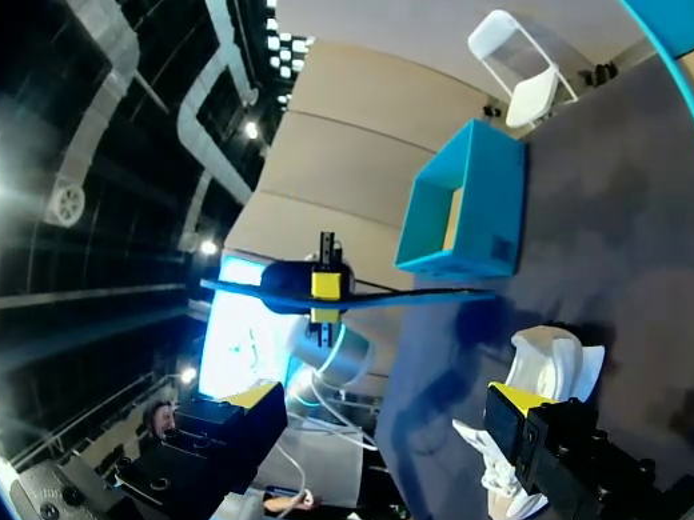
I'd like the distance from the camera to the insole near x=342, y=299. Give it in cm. The insole near x=342, y=299 sits about 25.2 centimeters away.
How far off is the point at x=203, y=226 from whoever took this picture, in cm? 529.0 centimeters.
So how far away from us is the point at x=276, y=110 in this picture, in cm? It's about 520.3 centimeters away.
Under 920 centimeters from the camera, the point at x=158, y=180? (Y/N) Y
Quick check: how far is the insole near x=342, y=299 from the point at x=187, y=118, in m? Close to 5.183 meters.
